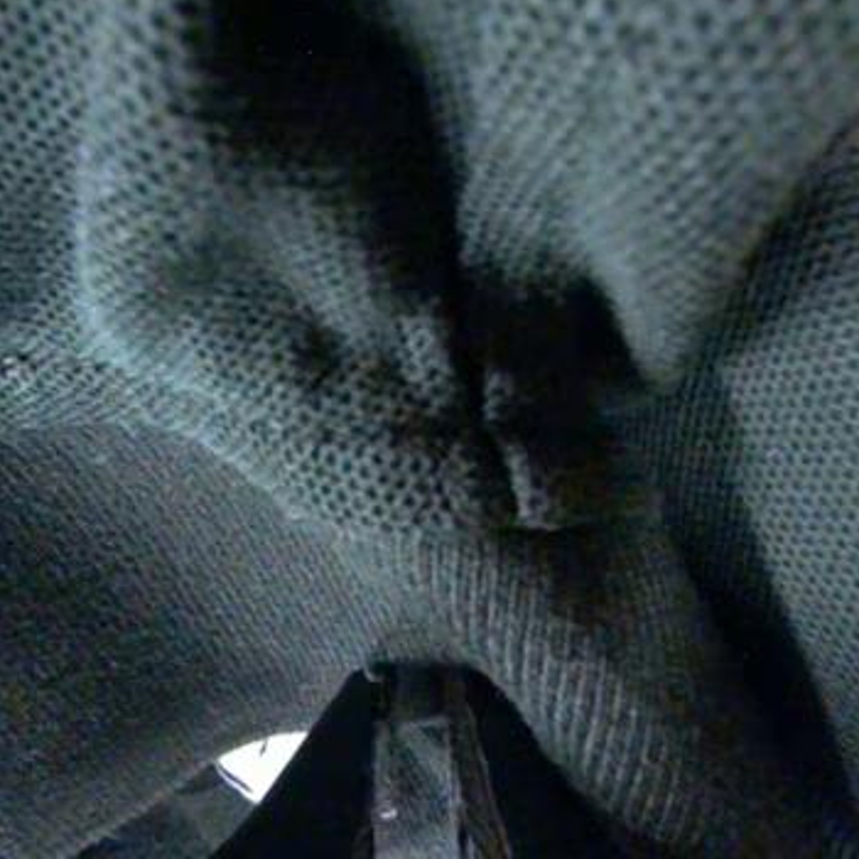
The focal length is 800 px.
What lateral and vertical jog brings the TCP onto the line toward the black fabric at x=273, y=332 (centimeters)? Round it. Left: 1 cm, up: 5 cm.
